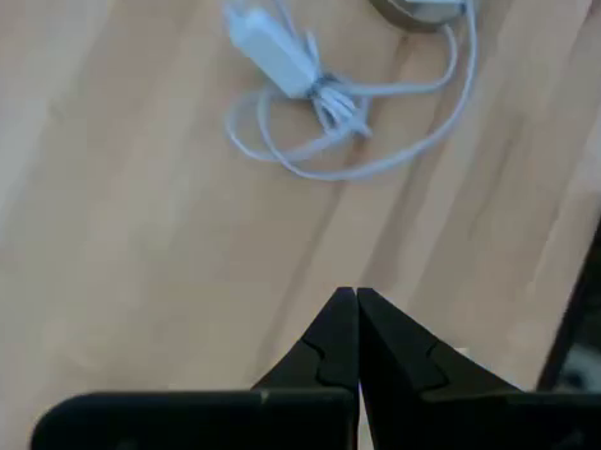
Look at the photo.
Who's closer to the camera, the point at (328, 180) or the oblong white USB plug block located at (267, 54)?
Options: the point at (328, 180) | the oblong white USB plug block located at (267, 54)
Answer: the oblong white USB plug block located at (267, 54)
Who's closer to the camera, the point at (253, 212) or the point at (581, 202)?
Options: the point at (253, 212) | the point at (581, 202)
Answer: the point at (253, 212)
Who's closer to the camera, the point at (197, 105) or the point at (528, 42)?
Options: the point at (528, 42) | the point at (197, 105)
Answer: the point at (197, 105)
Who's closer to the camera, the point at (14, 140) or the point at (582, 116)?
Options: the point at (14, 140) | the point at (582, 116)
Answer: the point at (14, 140)
